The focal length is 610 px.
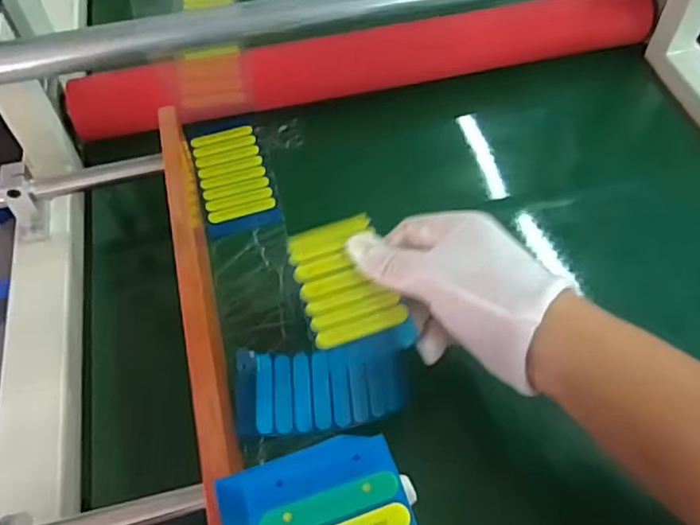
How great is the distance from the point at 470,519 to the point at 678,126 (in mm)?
416

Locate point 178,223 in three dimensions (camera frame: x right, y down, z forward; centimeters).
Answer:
(-10.6, -2.4, 38.0)

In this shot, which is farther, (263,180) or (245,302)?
(263,180)

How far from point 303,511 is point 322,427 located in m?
0.15

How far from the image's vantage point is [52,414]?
1.191 feet

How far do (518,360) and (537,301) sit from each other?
0.103ft

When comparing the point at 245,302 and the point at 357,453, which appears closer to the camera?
the point at 357,453

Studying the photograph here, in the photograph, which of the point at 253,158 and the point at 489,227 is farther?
the point at 253,158

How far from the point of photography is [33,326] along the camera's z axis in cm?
40.1

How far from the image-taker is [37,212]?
44.3 cm

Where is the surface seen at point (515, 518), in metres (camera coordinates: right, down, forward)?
(0.127, 0.196, 0.469)

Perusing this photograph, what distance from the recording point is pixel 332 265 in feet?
1.18

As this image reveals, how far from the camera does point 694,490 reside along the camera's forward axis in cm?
27.1

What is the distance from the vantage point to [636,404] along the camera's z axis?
275 mm

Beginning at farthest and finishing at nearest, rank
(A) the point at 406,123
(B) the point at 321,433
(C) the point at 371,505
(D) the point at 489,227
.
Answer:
(A) the point at 406,123 > (B) the point at 321,433 > (D) the point at 489,227 > (C) the point at 371,505

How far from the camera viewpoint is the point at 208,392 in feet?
1.03

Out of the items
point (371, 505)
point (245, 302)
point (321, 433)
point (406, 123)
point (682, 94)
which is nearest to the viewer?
point (371, 505)

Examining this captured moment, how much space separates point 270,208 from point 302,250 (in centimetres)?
11.2

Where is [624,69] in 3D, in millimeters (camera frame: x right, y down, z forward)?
(265, -187, 592)

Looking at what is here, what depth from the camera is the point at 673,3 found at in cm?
52.2

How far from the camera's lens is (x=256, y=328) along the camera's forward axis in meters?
0.41

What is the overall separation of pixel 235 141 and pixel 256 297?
0.511ft

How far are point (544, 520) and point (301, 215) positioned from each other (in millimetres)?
292
